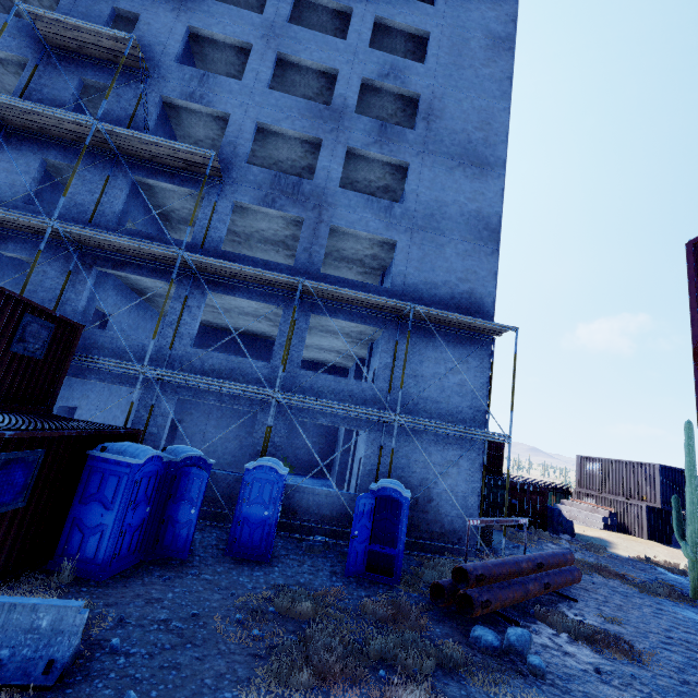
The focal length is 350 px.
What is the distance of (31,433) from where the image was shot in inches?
226

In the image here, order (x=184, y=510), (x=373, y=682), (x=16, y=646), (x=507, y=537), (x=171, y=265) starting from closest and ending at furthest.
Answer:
(x=16, y=646) < (x=373, y=682) < (x=184, y=510) < (x=171, y=265) < (x=507, y=537)

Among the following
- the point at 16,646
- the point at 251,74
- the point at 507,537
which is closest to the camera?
the point at 16,646

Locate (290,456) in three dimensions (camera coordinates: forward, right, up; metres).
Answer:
(23.66, -3.96, -7.28)

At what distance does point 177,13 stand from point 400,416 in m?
20.0

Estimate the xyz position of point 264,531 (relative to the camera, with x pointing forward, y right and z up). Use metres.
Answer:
(9.09, -2.20, -4.76)

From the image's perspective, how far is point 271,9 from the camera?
1645 cm

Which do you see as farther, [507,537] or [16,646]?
[507,537]

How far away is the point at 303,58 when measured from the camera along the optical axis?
16.1 m

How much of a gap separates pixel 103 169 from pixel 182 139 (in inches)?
214

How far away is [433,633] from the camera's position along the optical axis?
22.7ft

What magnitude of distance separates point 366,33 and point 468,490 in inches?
841

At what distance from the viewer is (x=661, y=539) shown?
21406 millimetres

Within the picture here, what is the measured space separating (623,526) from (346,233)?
25667 millimetres

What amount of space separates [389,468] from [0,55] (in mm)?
22167

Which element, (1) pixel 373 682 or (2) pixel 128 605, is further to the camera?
(2) pixel 128 605

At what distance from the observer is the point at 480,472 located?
13.2m

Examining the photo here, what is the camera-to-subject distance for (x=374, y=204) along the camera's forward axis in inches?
591

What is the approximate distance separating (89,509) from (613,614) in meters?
13.4

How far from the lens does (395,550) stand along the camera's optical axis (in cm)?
999

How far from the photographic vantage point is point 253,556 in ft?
29.3

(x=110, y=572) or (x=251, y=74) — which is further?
(x=251, y=74)

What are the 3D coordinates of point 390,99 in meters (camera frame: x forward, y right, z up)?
(17.80, 2.14, 12.71)
